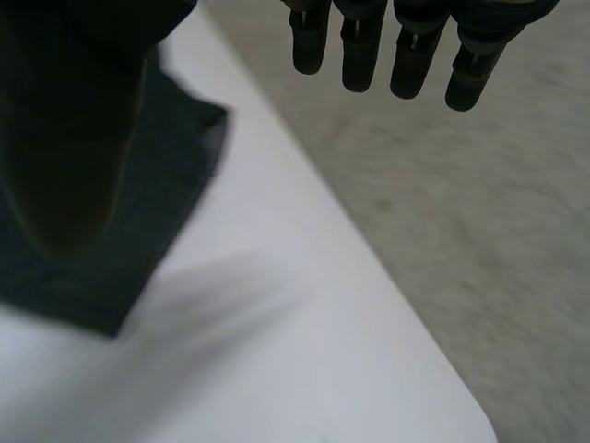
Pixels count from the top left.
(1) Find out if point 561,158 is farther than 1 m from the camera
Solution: no
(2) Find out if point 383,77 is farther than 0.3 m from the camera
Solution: yes
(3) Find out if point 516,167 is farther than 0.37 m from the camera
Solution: yes
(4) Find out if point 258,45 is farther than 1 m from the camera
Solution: no
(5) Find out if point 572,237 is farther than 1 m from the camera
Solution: no
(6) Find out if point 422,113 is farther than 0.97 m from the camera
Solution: no
